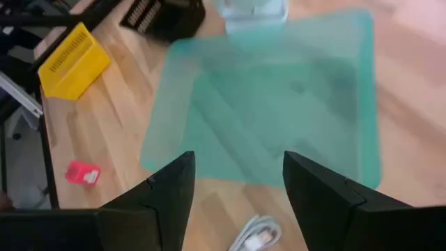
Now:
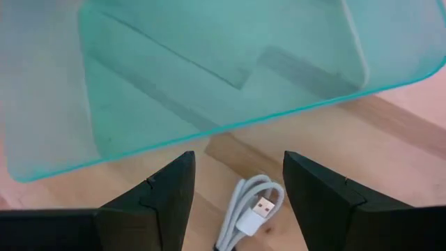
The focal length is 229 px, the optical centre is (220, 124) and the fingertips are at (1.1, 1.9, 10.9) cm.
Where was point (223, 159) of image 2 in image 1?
[251, 199]
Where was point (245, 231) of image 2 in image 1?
[249, 247]
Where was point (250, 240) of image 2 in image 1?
out of view
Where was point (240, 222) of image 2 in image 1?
[248, 240]
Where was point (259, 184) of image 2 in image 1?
[266, 221]
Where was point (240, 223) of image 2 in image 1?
[248, 240]
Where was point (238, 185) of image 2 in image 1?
[253, 218]
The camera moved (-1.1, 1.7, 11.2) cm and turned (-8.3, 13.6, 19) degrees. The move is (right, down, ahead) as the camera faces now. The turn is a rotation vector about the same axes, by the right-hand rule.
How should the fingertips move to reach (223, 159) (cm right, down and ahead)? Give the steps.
Match in image 1: (251, 199)
Lens distortion: small
Without the rotation = (251, 199) rotated by (8.3, -13.6, -19) degrees = (214, 159)
Shift in x = 214 - 223 = -9 px, too small to triangulate
Estimated depth ≈ 18.2 cm
Right of the camera = (x - centre x) × depth / focal length = (223 - 220) × 18.2 / 229 = 0.2 cm
Down from the camera = (y - centre y) × depth / focal length = (159 - 124) × 18.2 / 229 = 2.8 cm
Offset = (right, down, depth) - fingertips = (0.2, 2.8, 18.2) - (1.1, 1.9, 10.9) = (-0.9, 0.9, 7.3) cm
Between the fingers? no
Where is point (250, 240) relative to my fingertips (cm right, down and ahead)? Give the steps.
Match in image 1: out of view, so can't triangulate
Estimated depth ≈ 17.1 cm
Right of the camera = (x - centre x) × depth / focal length = (250 - 220) × 17.1 / 229 = 2.2 cm
Down from the camera = (y - centre y) × depth / focal length = (240 - 124) × 17.1 / 229 = 8.7 cm
Offset = (right, down, depth) - fingertips = (2.2, 8.7, 17.1) - (1.1, 1.9, 10.9) = (1.1, 6.8, 6.2) cm
Between the fingers? no
